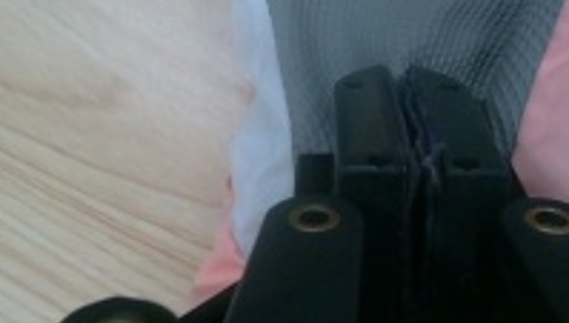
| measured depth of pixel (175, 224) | 5.3 inches |
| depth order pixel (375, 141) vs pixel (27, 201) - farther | pixel (27, 201) |
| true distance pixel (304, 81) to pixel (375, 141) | 1.2 inches |
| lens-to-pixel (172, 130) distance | 5.5 inches |
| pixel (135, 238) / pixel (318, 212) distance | 2.6 inches |
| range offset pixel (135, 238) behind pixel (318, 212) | 2.2 inches |
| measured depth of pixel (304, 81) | 4.4 inches |
